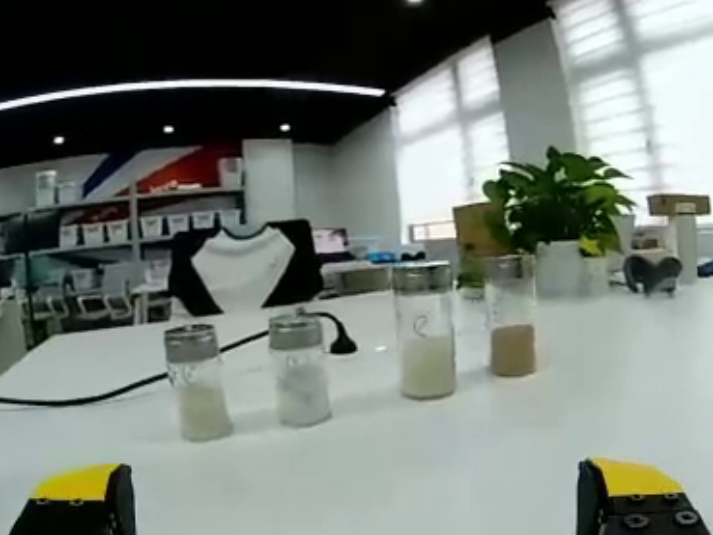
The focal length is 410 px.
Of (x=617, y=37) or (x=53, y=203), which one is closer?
(x=617, y=37)

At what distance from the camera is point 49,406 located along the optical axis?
338 millimetres

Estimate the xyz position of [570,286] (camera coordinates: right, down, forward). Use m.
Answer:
(0.496, 0.040, 0.848)

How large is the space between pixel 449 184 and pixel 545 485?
3668mm

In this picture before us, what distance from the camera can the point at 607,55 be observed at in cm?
200.7

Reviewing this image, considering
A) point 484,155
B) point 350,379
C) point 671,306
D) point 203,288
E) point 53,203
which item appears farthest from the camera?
point 53,203

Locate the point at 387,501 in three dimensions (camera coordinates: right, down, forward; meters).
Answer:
(0.017, 0.129, 0.199)

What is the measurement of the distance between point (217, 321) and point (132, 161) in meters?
4.838

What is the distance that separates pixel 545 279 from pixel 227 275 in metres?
0.875

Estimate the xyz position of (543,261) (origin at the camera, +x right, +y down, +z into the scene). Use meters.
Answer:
(0.443, -0.018, 0.892)

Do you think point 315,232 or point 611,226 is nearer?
point 611,226

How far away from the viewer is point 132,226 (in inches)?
168.43

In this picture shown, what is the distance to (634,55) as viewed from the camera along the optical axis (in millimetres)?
1830

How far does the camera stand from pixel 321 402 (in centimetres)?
31.6

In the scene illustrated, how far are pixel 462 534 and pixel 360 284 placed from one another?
3.060 metres

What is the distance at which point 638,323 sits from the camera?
1.716 ft

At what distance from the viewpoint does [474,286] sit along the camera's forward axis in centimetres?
110.7

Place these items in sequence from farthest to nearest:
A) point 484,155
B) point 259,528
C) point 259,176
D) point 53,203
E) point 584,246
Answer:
point 259,176
point 53,203
point 484,155
point 584,246
point 259,528

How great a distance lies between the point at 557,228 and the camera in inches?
34.58

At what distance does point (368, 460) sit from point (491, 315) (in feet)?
0.688

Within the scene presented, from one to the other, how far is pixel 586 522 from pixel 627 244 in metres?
1.504

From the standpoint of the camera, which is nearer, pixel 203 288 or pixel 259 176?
pixel 203 288

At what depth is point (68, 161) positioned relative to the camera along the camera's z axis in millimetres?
4271
